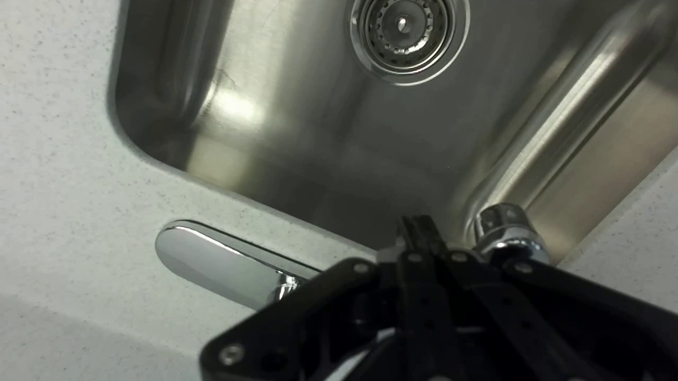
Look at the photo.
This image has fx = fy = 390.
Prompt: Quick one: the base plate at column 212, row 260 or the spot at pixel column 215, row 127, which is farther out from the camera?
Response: the spot at pixel column 215, row 127

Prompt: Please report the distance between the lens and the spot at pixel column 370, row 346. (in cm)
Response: around 12.1 cm

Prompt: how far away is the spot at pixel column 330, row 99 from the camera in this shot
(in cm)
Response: around 43.0 cm

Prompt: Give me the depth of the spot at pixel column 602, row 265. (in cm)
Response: around 32.2 cm

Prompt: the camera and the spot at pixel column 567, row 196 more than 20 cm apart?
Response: yes

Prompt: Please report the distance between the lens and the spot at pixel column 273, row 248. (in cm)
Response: around 33.7 cm

